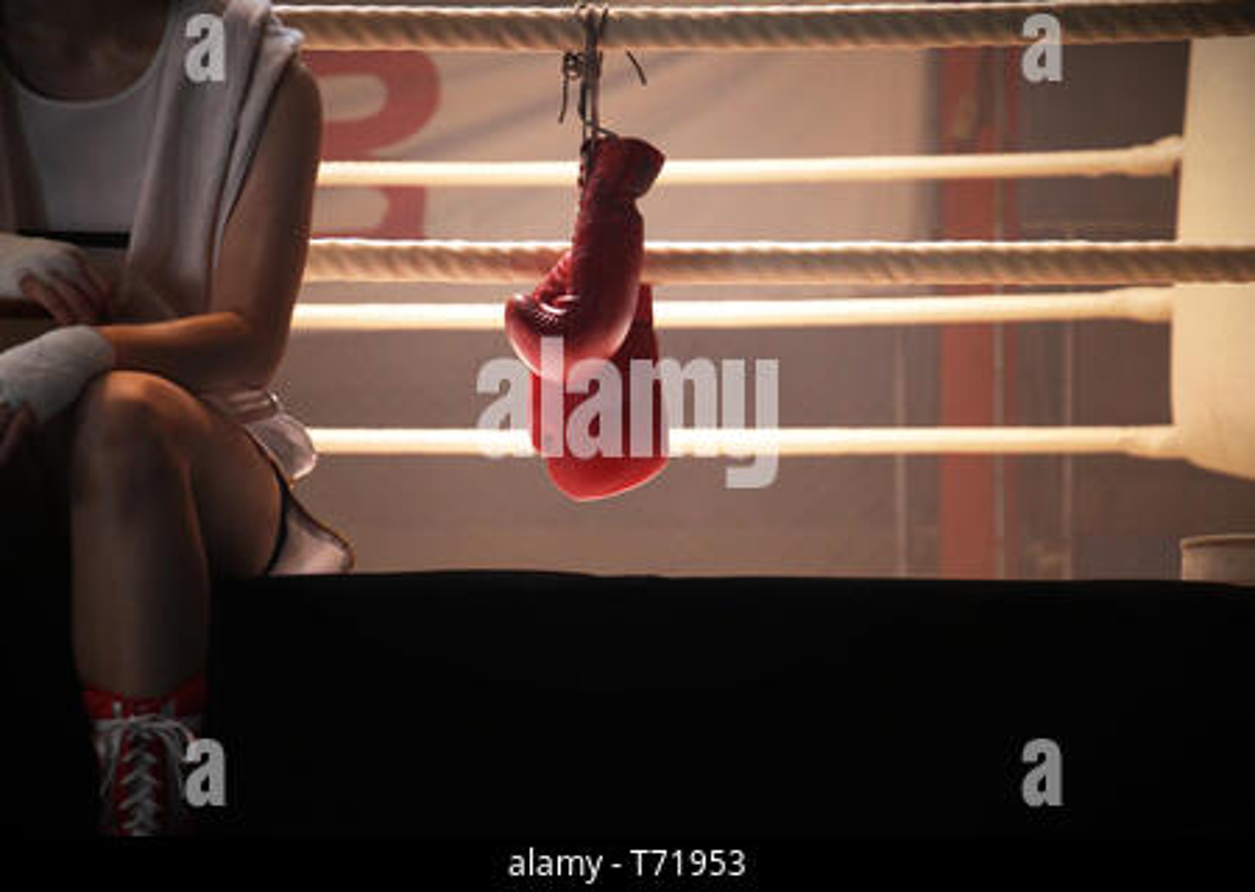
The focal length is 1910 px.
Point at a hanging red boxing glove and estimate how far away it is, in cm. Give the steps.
Position in the image: (595, 263)
Endpoints: (542, 372), (642, 140)
Size in pixels = √((642 − 542)² + (372 − 140)²) = 253 px
Real size ≈ 33.3 cm
Distance from the camera = focal length × real size / size in pixels = 1910 × 33.3 / 253 = 251.4 cm
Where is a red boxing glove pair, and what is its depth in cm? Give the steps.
Position in the image: (598, 330)
Endpoints: (587, 500), (609, 137)
Size in pixels = √((609 − 587)² + (500 − 137)²) = 364 px
Real size ≈ 48.4 cm
Distance from the camera = focal length × real size / size in pixels = 1910 × 48.4 / 364 = 254.0 cm
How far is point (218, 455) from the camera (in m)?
2.103
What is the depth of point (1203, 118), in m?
3.391
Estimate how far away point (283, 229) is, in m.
2.274
